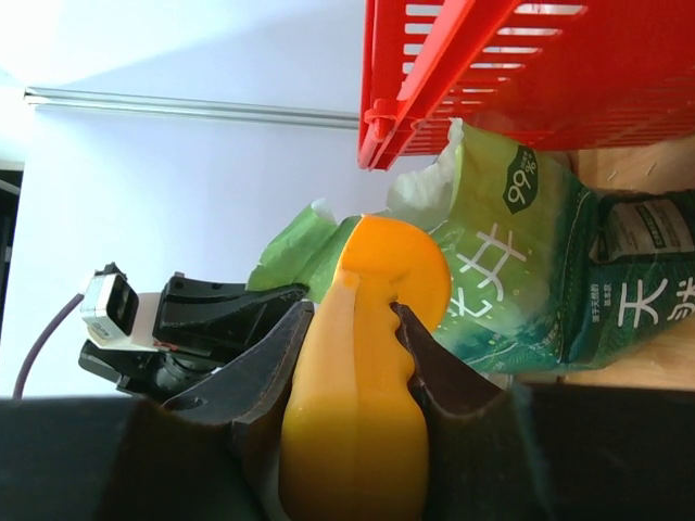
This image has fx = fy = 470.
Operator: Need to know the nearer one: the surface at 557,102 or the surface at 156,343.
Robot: the surface at 557,102
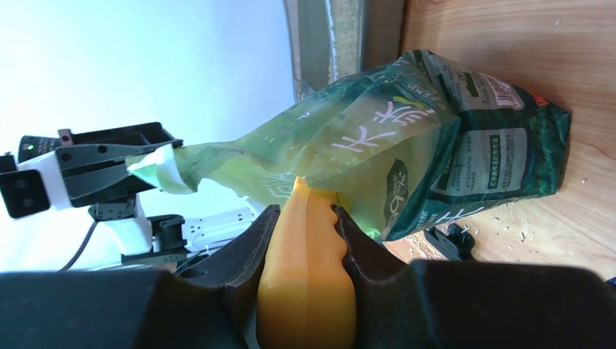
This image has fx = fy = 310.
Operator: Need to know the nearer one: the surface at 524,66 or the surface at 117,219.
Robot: the surface at 524,66
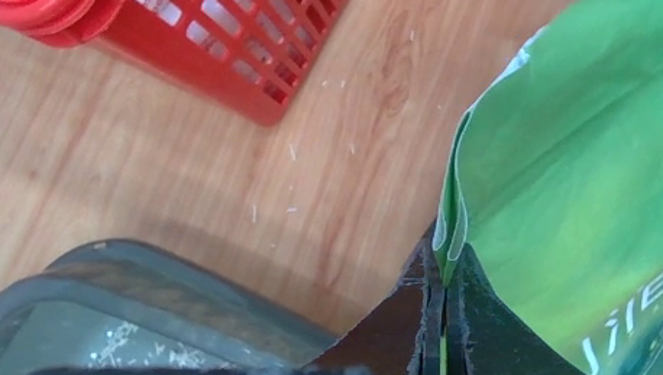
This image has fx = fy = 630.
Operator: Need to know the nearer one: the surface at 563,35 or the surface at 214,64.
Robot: the surface at 563,35
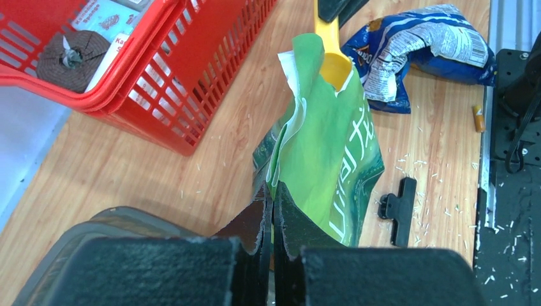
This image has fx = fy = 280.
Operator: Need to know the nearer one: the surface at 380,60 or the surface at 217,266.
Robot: the surface at 217,266
